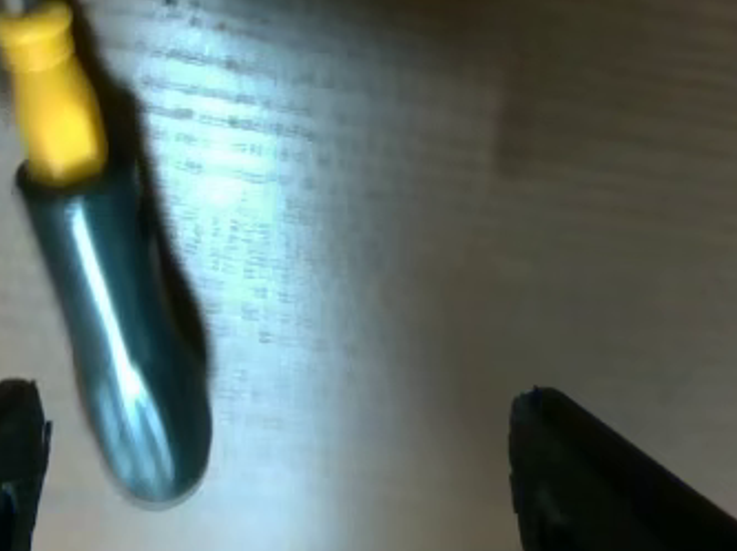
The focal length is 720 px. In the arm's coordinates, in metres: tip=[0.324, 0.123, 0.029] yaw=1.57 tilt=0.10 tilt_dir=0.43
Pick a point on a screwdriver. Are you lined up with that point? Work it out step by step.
Screwdriver: at (140, 377)
Spot straight below the gripper: (267, 237)
Offset right in the image ≈ -0.022 m
Offset up in the image ≈ -0.018 m
Image right, in the arm's axes = (cos(yaw), sin(yaw)) = (cos(1.57), sin(1.57)) = (0.001, 1.000)
Image up, in the arm's axes = (-sin(yaw), cos(yaw)) = (-1.000, 0.001)
Move = offset right · image right + offset up · image up = -0.022 · (0.001, 1.000) + (-0.018) · (-1.000, 0.001) = (0.018, -0.022) m
Target = tip + move = (0.324, 0.123) + (0.018, -0.022) = (0.342, 0.101) m
Distance to move = √(0.018² + (-0.022)²) = 0.028 m
Lined up (within 0.02 m)? 0.028 ≥ 0.02, so no
